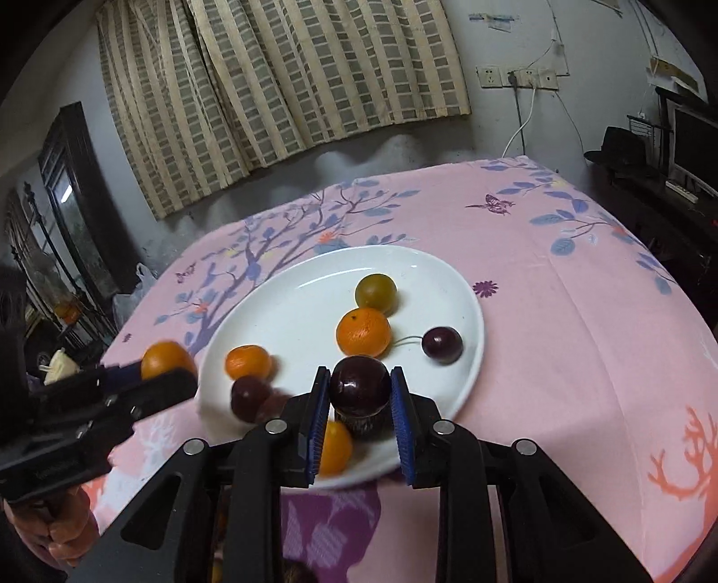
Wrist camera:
### Which is at a greater distance from the camera, the spot at pixel 387,144 or the spot at pixel 546,197?
That's the spot at pixel 387,144.

### What is the distance between the camera and the spot at pixel 413,81?
Looks like 0.612m.

### Find the depth of the spot at pixel 254,109.
I'd say 0.681m.

### Which is the closer of the two, the spot at pixel 154,140 or the spot at pixel 141,427?
The spot at pixel 141,427 is closest.

### Distance of the spot at pixel 424,401 from the lens?
I'd estimate 0.096m.

### How far is it from the spot at pixel 141,427 over to the spot at pixel 387,144?
That's roughly 1.043m.

### The spot at pixel 413,81 to the spot at pixel 154,140, how far?
~1.034m

### Length of the straight line joining the spot at pixel 254,109 and the spot at pixel 546,197?
They're about 0.862m apart.

